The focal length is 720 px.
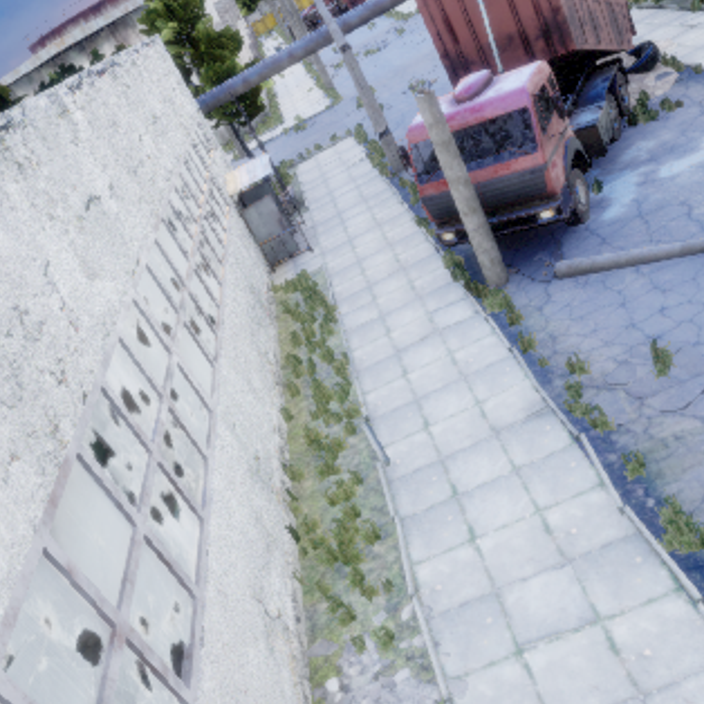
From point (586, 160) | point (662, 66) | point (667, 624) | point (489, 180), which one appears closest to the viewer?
point (667, 624)

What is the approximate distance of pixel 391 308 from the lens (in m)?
17.8

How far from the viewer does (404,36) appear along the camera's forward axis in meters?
50.7

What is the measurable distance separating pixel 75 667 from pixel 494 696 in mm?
7342

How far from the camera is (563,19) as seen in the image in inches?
651

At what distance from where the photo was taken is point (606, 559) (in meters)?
9.47

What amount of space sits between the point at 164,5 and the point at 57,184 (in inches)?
906

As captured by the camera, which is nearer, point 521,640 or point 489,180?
point 521,640

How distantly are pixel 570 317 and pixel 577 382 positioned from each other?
7.53ft

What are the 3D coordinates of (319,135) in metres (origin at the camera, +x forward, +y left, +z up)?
(37.52, 1.84, 11.39)

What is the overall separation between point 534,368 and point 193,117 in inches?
602

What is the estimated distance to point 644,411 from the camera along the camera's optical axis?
11.3m

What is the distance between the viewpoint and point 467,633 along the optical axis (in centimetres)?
943

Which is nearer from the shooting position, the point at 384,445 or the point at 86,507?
the point at 384,445

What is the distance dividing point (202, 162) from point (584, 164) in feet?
35.2

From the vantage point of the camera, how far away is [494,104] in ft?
48.8

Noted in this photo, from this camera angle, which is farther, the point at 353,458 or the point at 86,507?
the point at 86,507

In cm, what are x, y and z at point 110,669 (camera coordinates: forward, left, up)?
(573, 198, -258)

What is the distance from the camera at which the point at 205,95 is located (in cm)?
2686

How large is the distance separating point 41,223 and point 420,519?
7.09 metres

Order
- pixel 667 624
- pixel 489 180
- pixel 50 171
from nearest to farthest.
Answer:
pixel 667 624, pixel 50 171, pixel 489 180

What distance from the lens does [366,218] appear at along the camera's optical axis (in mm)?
23884

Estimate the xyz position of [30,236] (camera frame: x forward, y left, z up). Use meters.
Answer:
(7.79, 3.64, 1.31)
